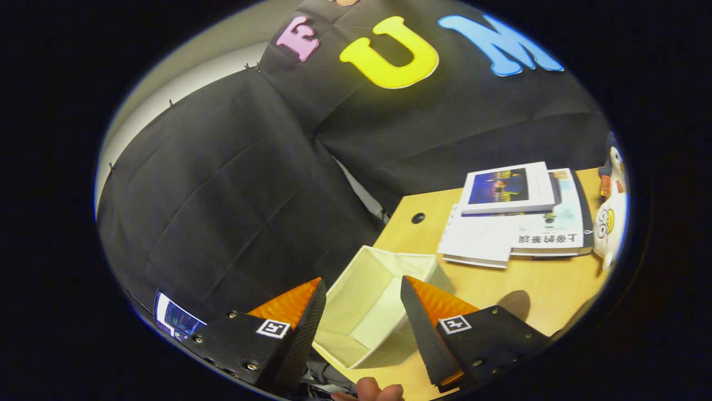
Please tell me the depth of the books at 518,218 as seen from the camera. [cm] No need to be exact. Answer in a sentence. From the viewpoint of this photo, the books at 518,218 is 28 cm away.
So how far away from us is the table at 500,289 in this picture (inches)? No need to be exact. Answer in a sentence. The distance from the camera to the table at 500,289 is 10 in.
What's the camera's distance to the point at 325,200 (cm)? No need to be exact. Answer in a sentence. The distance from the camera to the point at 325,200 is 98 cm.
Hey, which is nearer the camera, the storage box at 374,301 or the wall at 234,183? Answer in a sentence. Checking the storage box at 374,301 against the wall at 234,183, the one with less depth is the storage box.
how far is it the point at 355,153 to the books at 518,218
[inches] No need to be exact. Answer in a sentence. The estimated distance from the books at 518,218 to the point at 355,153 is 31 in.
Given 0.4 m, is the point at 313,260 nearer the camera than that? no
